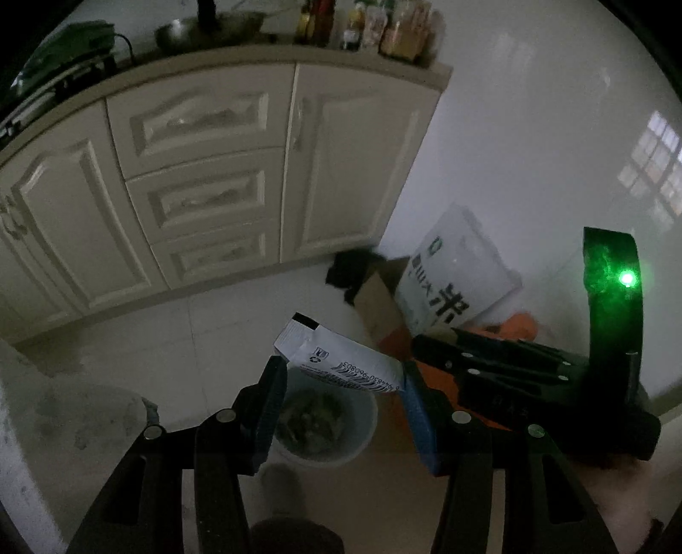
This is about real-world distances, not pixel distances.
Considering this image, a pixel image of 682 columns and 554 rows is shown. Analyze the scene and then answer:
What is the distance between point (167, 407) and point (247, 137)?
0.804m

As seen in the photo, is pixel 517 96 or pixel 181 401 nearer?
pixel 517 96

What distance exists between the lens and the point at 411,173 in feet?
2.551

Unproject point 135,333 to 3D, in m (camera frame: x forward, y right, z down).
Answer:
(0.762, -0.758, 0.134)

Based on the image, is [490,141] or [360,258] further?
[360,258]

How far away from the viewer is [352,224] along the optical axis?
88.0 cm

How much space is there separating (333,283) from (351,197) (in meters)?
0.355

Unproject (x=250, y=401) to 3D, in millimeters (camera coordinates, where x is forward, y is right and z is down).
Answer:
(85, -32, 36)

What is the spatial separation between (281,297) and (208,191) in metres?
0.479

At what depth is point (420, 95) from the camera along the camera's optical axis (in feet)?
1.711

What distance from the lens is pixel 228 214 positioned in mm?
657

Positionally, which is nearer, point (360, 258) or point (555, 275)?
point (555, 275)

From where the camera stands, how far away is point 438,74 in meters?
0.470

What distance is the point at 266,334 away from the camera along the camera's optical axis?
0.875 meters

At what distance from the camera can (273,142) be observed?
533mm

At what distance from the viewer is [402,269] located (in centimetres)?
85.4

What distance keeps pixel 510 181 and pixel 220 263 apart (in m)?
0.856

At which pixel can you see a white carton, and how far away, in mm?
[337,358], 107 mm

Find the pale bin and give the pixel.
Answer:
(362, 431)
